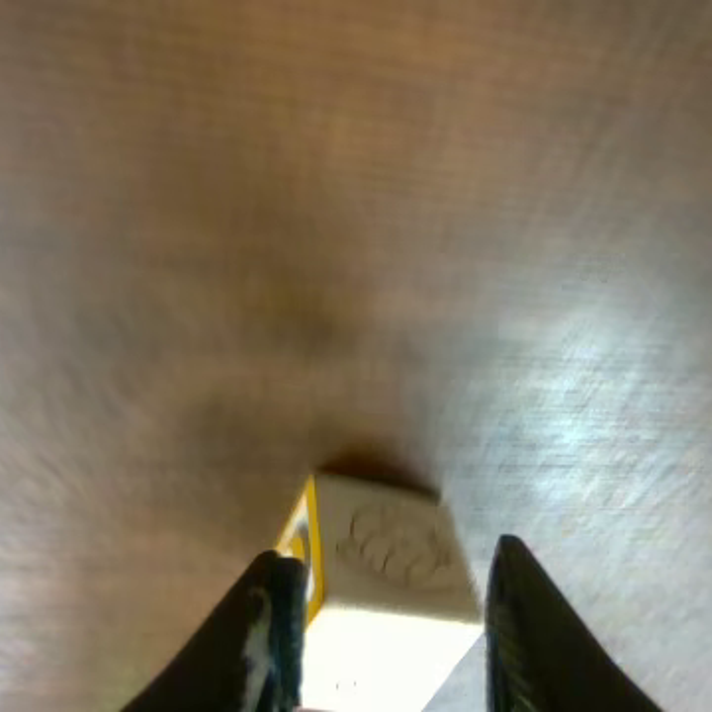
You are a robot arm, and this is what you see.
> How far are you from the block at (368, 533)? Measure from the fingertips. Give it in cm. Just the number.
2.2
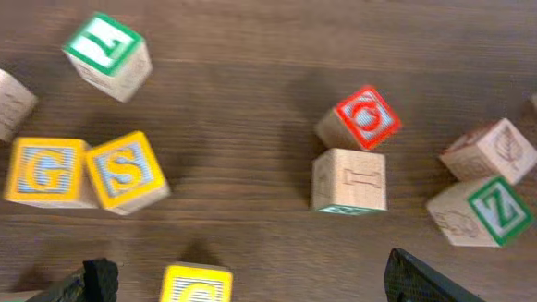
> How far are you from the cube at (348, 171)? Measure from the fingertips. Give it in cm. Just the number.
9.1
